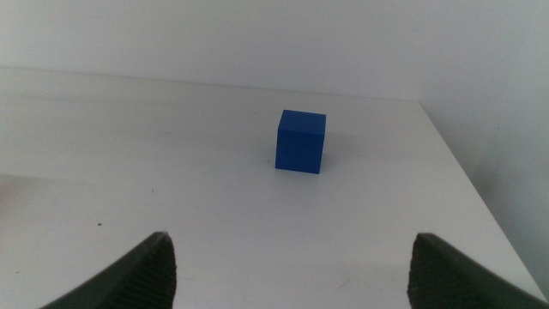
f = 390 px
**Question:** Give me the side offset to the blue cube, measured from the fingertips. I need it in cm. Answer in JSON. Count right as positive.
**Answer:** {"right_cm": 2}

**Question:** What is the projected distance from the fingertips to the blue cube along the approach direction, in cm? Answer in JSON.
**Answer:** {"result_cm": 30}

